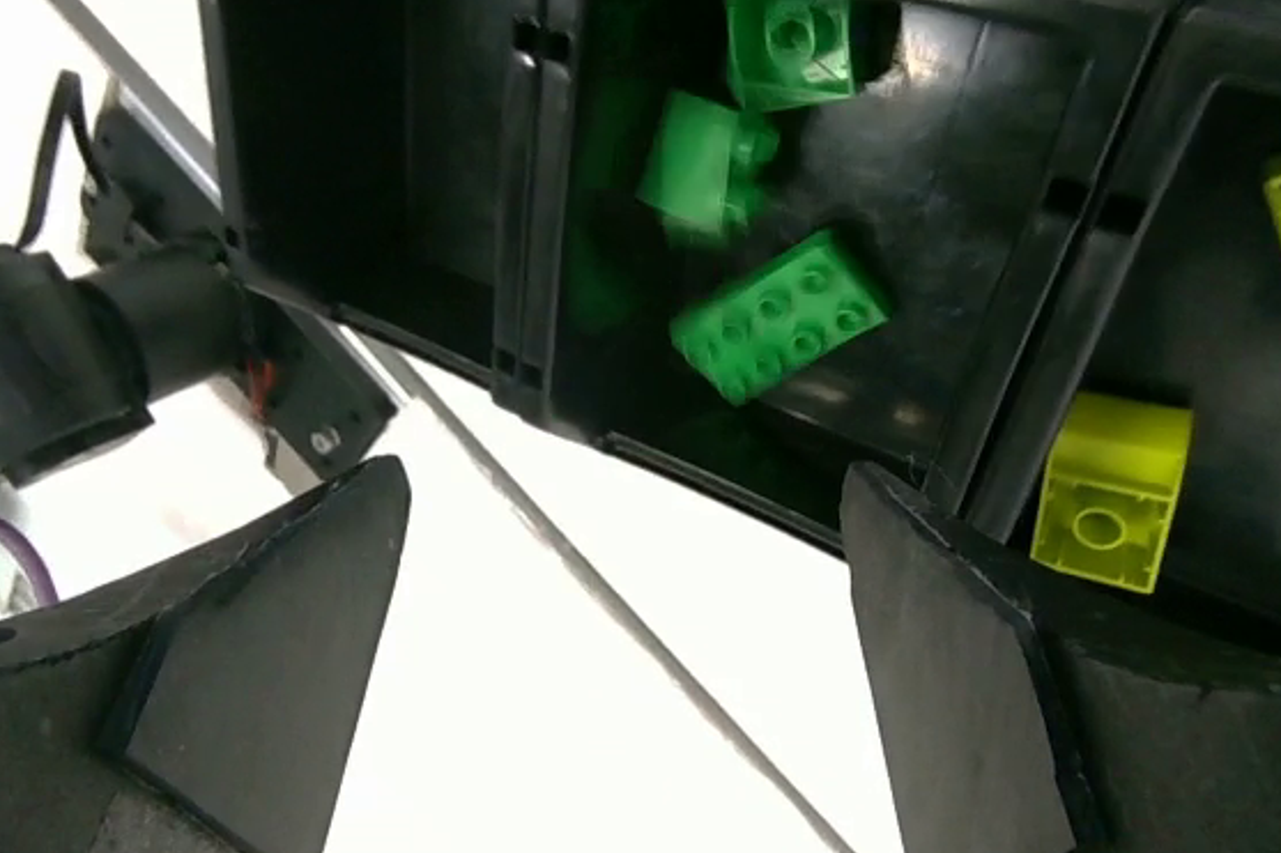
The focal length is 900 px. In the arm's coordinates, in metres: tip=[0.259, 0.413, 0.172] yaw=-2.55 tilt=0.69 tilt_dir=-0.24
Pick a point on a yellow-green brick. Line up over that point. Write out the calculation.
Yellow-green brick: at (1111, 488)
Spot straight below the gripper: (879, 268)
Error right in the picture ≈ 0.072 m
Error up in the picture ≈ -0.045 m
Picture right, in the arm's axes = (cos(yaw), sin(yaw)) = (cos(-2.55), sin(-2.55)) = (-0.830, -0.558)
Picture up, in the arm's axes = (-sin(yaw), cos(yaw)) = (0.558, -0.830)
Move = error right × picture right + error up × picture up = 0.072 × (-0.830, -0.558) + (-0.045) × (0.558, -0.830) = (-0.085, -0.003) m
New position = tip + move = (0.259, 0.413) + (-0.085, -0.003) = (0.174, 0.410) m
Distance to move = √((-0.085)² + (-0.003)²) = 0.085 m
Already lined up (within 0.02 m)? 0.085 ≥ 0.02, so no
